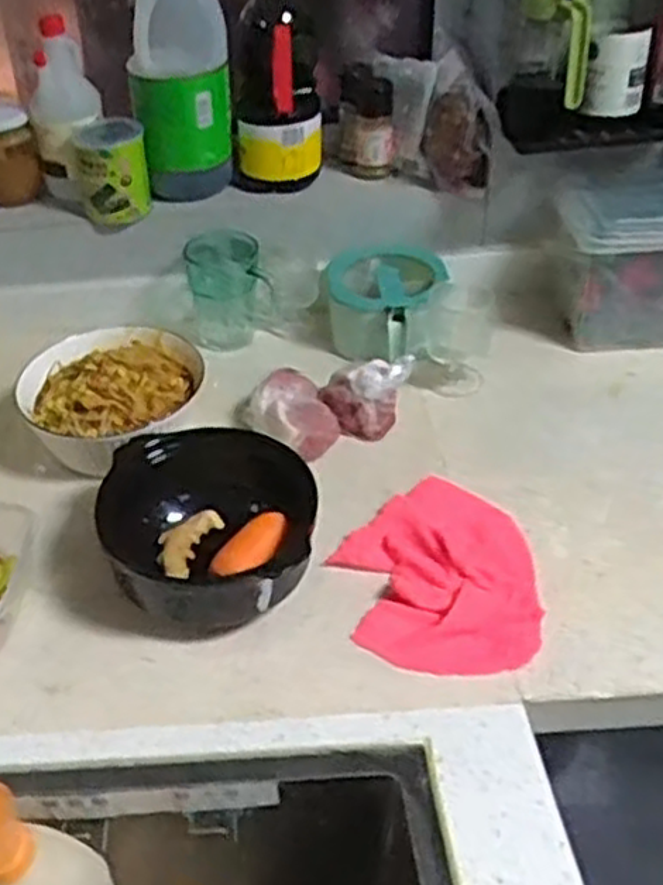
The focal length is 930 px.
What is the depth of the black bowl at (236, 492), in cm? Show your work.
Endpoints: (93, 516), (317, 516)
Physical size ≈ 19.9 cm
Size in the image = 317 - 93 = 224 px
Depth = focal length × physical size / size in the image = 930 × 19.9 / 224 = 82.6 cm
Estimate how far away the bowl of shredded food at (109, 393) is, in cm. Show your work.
Endpoints: (47, 450), (190, 343)
Physical size ≈ 19.3 cm
Size in the image = √((190 - 47)² + (450 - 343)²) = 179 px
Depth = focal length × physical size / size in the image = 930 × 19.3 / 179 = 100.3 cm
